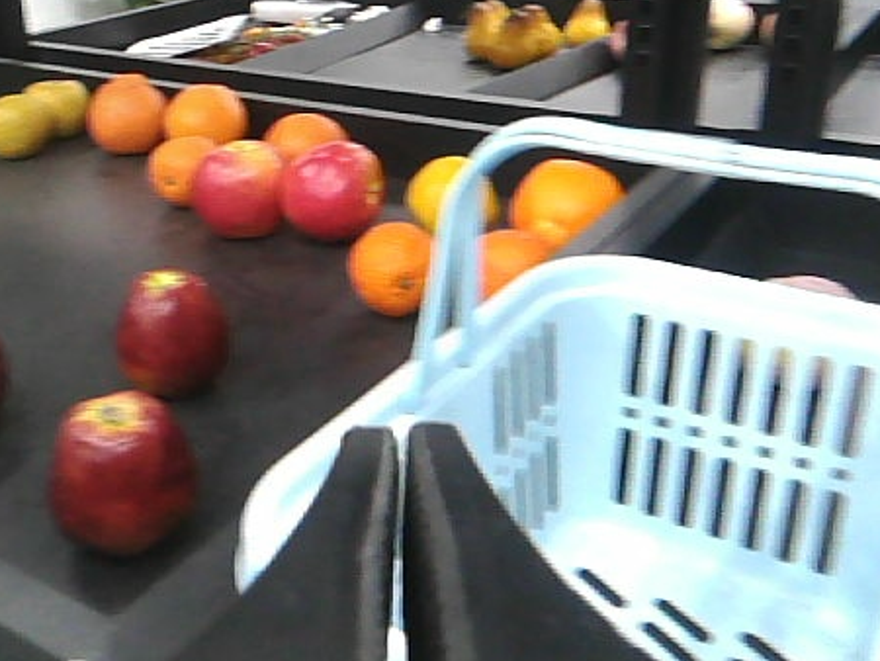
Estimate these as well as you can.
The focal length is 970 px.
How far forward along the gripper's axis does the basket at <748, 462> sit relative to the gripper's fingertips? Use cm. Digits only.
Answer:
29.9
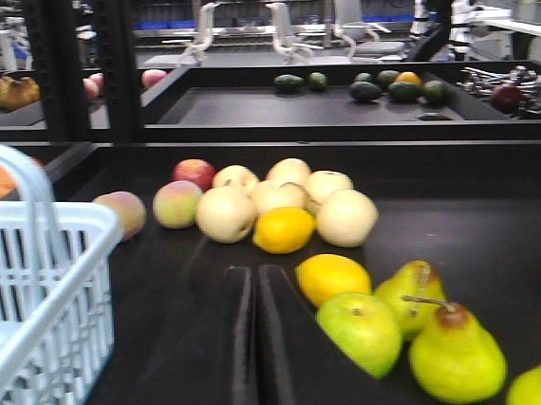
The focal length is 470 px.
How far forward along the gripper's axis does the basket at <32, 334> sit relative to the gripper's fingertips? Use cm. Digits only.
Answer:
14.9
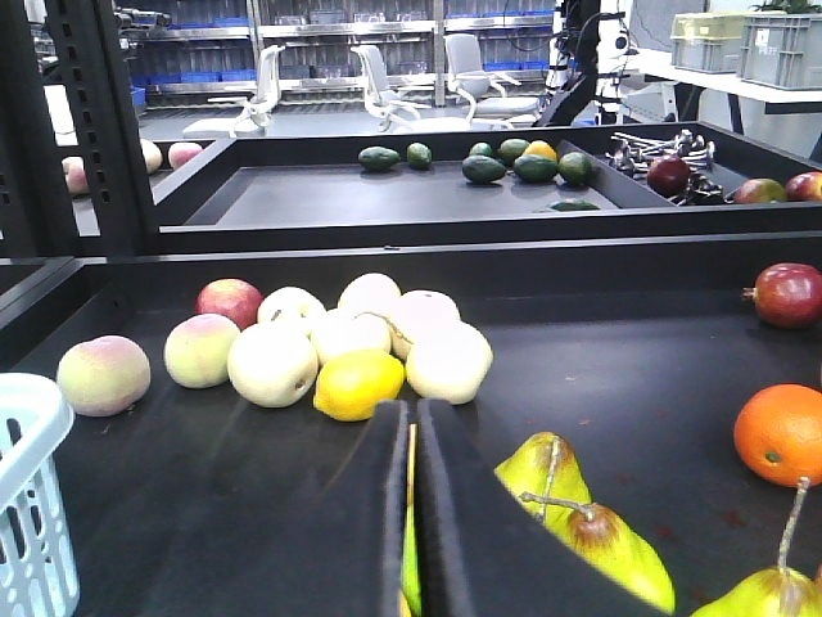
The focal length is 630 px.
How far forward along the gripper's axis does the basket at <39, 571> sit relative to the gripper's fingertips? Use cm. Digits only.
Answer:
18.4
